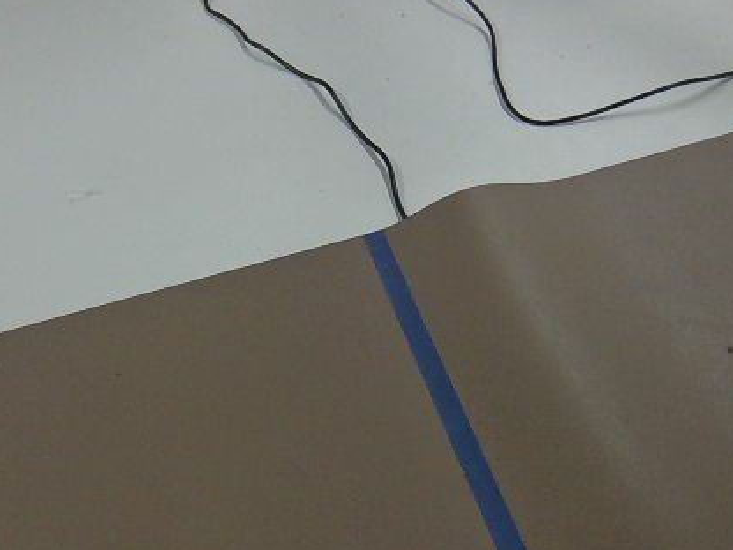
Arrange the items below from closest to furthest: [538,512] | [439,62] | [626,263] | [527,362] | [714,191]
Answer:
[538,512]
[527,362]
[626,263]
[714,191]
[439,62]

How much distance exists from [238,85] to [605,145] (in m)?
0.28

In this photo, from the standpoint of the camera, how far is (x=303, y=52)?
2.205 feet

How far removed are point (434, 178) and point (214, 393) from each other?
0.28 metres

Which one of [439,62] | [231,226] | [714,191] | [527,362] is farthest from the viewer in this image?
[439,62]

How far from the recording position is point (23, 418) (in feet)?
1.13

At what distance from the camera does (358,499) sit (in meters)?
0.31

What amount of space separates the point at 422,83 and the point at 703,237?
306 mm

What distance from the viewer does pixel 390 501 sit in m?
0.31

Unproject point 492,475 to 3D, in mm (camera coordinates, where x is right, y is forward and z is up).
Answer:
(49, 313, -77)

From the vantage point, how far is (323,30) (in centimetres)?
69.0

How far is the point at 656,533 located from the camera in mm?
295

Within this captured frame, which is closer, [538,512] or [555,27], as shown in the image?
[538,512]

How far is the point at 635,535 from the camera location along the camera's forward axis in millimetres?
295

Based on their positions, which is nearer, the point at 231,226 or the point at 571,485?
the point at 571,485

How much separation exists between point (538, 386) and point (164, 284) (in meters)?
0.27

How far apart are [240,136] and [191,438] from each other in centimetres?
32.5

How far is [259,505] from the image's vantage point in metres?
0.31

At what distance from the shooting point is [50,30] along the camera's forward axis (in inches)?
28.08

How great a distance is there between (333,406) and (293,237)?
0.22 metres

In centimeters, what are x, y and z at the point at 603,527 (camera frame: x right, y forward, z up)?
(8.8, 29.7, -9.3)

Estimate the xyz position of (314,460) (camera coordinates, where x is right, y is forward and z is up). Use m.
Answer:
(-0.021, 0.322, -0.074)
